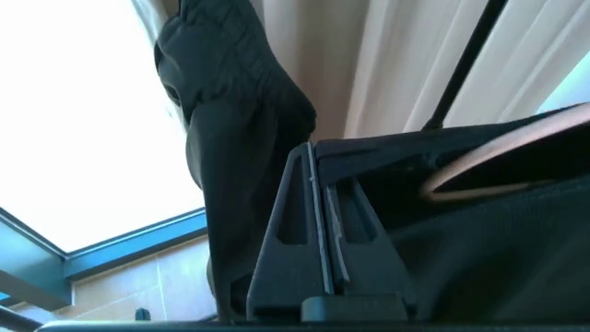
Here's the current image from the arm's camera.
Is the distance from the camera to the spot at pixel <158, 263> smaller than the distance from the camera to the spot at pixel <295, 60>?
no

What's the distance to the spot at pixel <156, 307> from the camera position? Use inches.
44.2 inches

What depth does the camera see the spot at pixel <133, 276> at? Use inches.
47.2 inches

How far away from the viewer does the spot at pixel <122, 261> sit? Use inches.
47.7 inches

From where this photo was taken, how far away is the spot at pixel <75, 293>? Use inches.
45.1 inches

